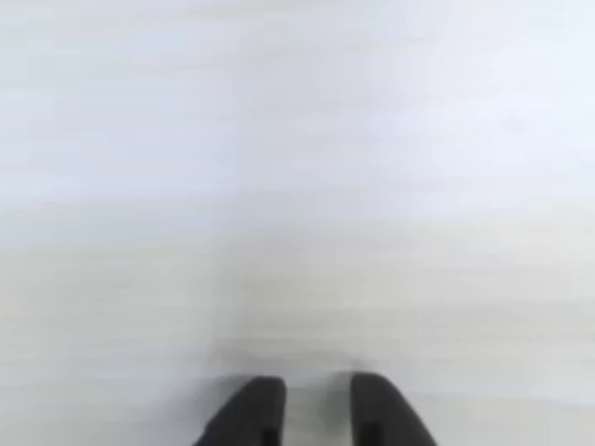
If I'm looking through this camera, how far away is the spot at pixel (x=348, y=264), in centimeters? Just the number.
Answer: 12.4
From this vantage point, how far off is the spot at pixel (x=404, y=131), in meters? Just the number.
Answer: 0.124
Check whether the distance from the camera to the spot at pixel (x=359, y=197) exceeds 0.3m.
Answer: no
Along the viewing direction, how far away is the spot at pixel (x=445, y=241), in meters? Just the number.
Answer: 0.124
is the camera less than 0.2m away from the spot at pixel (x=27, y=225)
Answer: yes
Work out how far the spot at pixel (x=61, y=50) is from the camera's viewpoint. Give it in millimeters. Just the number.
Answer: 123
